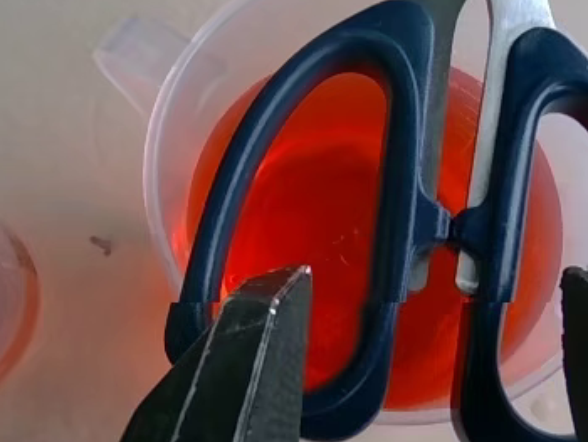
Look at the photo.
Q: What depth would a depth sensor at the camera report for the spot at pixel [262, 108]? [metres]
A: 0.109 metres
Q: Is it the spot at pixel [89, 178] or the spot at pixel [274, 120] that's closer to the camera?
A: the spot at pixel [274, 120]
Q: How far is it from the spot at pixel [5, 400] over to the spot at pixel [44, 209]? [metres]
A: 0.059 metres
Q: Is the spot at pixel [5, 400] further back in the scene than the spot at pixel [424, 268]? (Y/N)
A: Y
